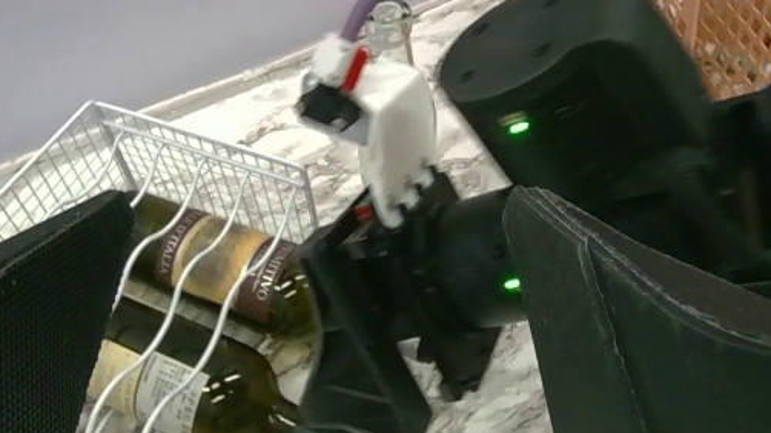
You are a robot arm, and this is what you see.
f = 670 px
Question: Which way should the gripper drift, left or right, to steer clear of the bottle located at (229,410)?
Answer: right

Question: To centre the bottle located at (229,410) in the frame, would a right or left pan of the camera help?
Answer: left

